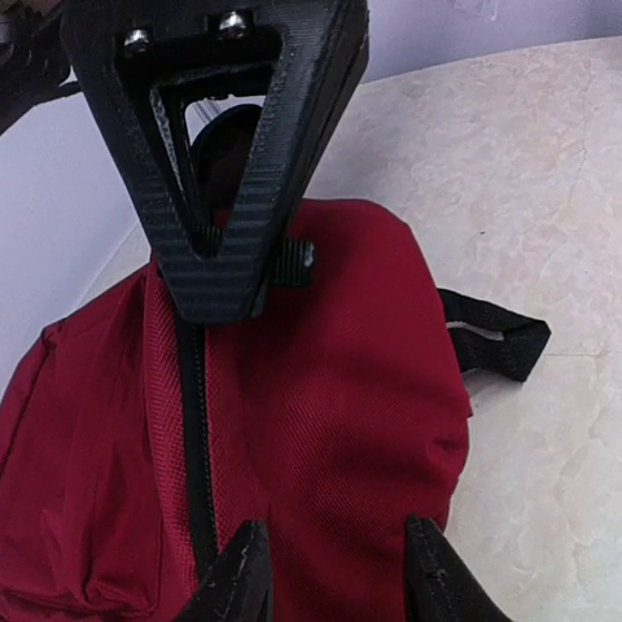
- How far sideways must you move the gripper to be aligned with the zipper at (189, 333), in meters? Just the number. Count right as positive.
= -0.036
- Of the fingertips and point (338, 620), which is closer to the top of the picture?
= The fingertips.
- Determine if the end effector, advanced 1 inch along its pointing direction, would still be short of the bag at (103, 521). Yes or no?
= Yes.
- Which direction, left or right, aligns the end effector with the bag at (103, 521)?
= left
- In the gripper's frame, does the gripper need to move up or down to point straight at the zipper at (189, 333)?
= up
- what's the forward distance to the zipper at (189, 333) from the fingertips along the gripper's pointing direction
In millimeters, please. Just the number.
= 33
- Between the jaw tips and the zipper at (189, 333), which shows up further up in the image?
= The zipper at (189, 333).
